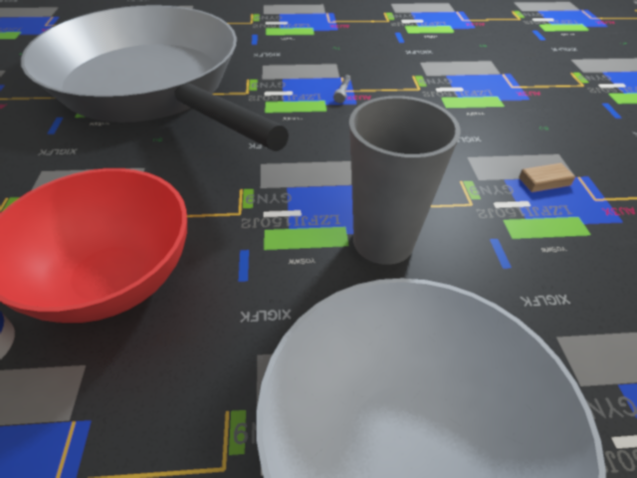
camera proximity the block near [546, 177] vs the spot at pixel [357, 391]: the spot at pixel [357, 391]
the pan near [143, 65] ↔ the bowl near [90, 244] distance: 0.316 meters
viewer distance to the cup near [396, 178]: 0.291 meters
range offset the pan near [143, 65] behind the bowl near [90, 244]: 0.216 meters
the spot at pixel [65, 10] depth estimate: 0.713 meters
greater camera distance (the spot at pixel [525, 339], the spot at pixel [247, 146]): the spot at pixel [247, 146]
